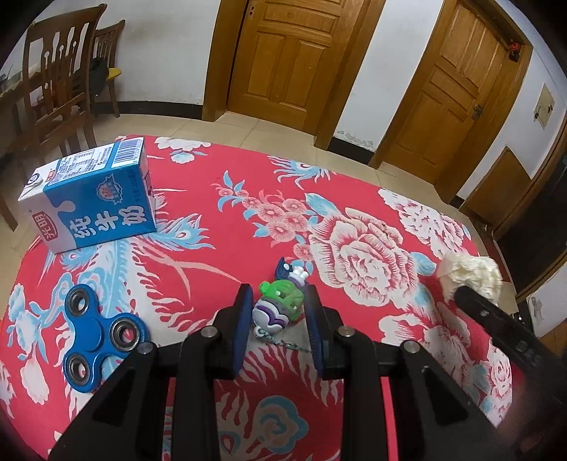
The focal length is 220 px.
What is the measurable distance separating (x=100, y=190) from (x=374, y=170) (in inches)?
67.85

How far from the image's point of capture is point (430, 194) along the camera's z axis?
5.331 feet

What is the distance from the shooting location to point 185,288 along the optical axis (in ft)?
0.42

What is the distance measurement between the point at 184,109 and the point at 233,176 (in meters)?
1.64

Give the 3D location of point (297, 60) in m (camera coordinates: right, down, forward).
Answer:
(0.118, -1.270, 1.210)

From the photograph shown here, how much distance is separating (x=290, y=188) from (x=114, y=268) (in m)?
0.18

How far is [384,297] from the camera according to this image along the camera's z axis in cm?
16.0

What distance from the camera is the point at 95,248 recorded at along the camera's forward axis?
0.12m

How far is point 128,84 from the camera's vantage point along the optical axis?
1.15m

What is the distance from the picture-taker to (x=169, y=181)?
18.7 centimetres

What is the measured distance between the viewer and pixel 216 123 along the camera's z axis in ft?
4.71

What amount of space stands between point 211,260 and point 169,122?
169.3cm

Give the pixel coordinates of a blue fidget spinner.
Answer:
[96, 333]

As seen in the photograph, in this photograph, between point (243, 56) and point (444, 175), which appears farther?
point (444, 175)

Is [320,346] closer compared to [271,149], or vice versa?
[320,346]

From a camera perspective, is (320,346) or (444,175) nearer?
(320,346)

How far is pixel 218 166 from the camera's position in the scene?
0.22 metres

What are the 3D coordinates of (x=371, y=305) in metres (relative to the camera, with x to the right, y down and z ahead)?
(0.071, 0.055, 0.154)
